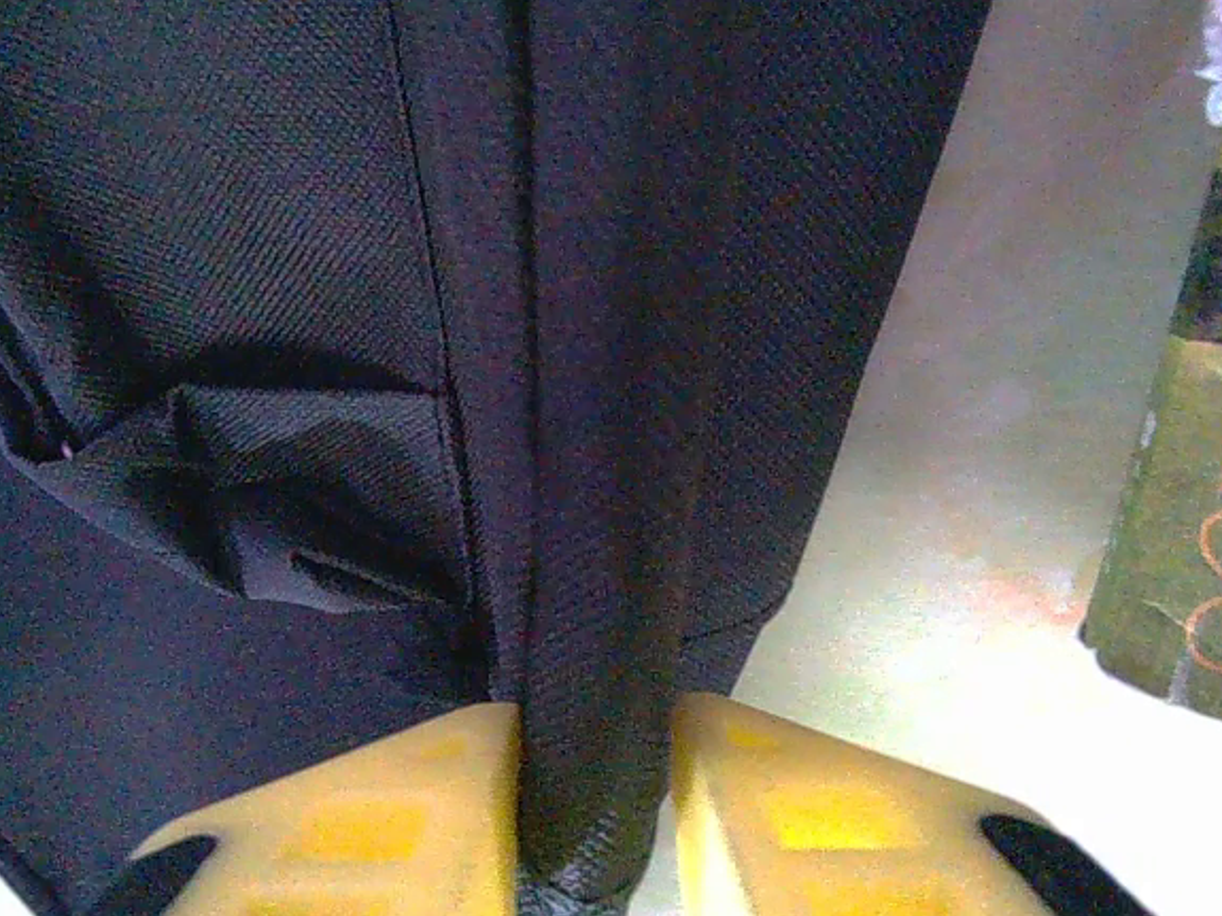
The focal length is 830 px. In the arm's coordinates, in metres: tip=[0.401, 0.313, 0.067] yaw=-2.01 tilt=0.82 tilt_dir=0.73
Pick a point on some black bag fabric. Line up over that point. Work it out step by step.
Black bag fabric: pixel (598, 432)
Going straight down, the gripper lands at: (819, 608)
Gap right in the image ≈ 0.004 m
Gap up in the image ≈ 0.035 m
Image right, in the arm's axes = (cos(yaw), sin(yaw)) = (cos(-2.01), sin(-2.01)) = (-0.425, -0.905)
Image up, in the arm's axes = (-sin(yaw), cos(yaw)) = (0.905, -0.425)
Move = gap right × image right + gap up × image up = 0.004 × (-0.425, -0.905) + 0.035 × (0.905, -0.425) = (0.030, -0.018) m
New position = tip + move = (0.401, 0.313) + (0.030, -0.018) = (0.431, 0.295) m
Length of the move = √(0.030² + (-0.018)²) = 0.035 m
Already lined up (within 0.02 m)? 0.035 ≥ 0.02, so no
